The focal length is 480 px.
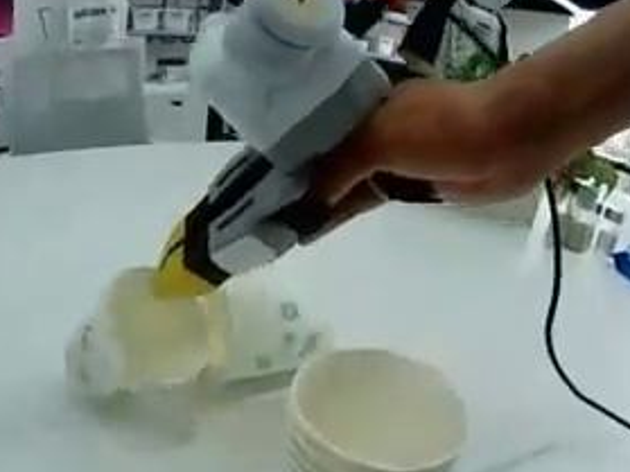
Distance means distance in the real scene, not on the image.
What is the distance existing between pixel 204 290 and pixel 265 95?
12.5 cm

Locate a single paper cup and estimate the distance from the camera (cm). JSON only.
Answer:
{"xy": [154, 328], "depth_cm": 26.9}

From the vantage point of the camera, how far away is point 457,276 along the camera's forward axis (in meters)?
0.591

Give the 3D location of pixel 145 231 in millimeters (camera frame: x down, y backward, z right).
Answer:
(-10, -594, -218)

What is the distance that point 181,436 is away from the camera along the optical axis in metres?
0.278

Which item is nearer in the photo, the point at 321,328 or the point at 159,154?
the point at 321,328

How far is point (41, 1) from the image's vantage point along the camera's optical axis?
376.4cm

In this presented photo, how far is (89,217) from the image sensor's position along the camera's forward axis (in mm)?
620

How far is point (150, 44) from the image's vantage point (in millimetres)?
4541

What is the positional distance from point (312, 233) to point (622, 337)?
48.3 centimetres

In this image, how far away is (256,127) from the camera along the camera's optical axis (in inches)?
7.88

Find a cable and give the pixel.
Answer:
[574, 389]

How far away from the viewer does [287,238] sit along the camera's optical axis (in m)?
0.240

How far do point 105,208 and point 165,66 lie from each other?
4603 mm

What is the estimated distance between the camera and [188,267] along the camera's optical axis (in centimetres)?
26.0

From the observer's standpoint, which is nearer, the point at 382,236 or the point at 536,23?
the point at 382,236

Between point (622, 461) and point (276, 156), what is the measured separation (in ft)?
1.160

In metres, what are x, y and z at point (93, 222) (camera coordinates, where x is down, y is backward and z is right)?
(-0.026, -0.609, -0.301)

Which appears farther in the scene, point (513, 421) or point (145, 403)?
point (513, 421)
